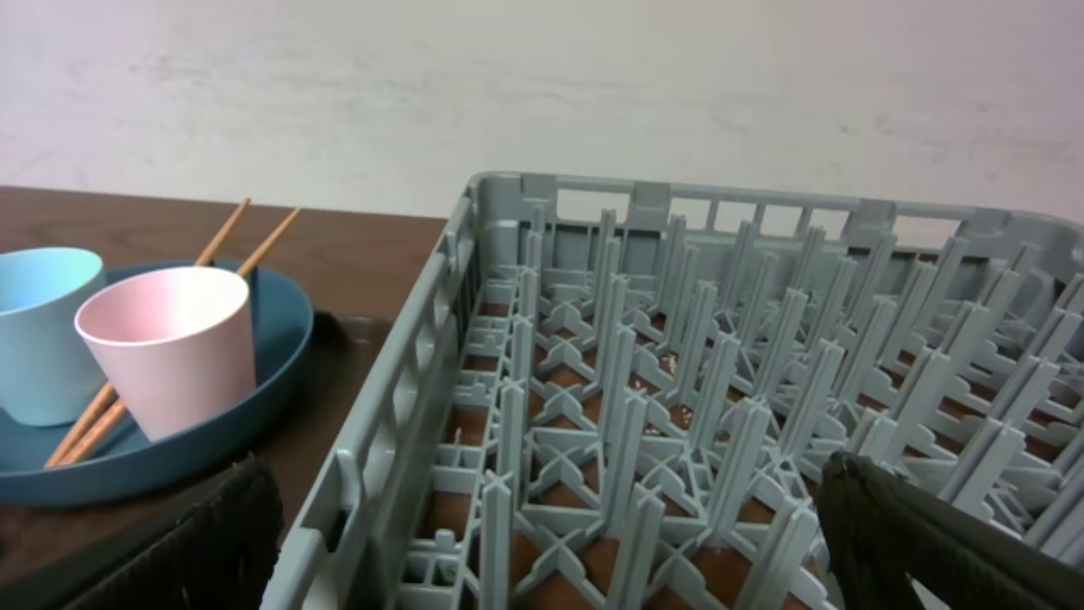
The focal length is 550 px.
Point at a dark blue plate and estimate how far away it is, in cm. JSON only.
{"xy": [132, 466], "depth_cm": 25.0}
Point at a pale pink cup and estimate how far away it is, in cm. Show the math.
Location: (163, 324)
Endpoints: (145, 272), (215, 413)
Span in the image = √((215 − 145)² + (413 − 272)²) = 157 px
True span ≈ 8.8 cm
Depth = focal length × true span / span in the image = 550 × 8.8 / 157 = 30.8 cm
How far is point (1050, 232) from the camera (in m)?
0.44
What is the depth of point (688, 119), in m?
0.55
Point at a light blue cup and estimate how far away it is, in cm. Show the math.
Location: (51, 277)
Endpoints: (53, 248), (53, 424)
Span in the image = 424 − 248 = 176 px
True span ≈ 10.1 cm
Depth = focal length × true span / span in the image = 550 × 10.1 / 176 = 31.6 cm
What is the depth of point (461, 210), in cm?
38.1
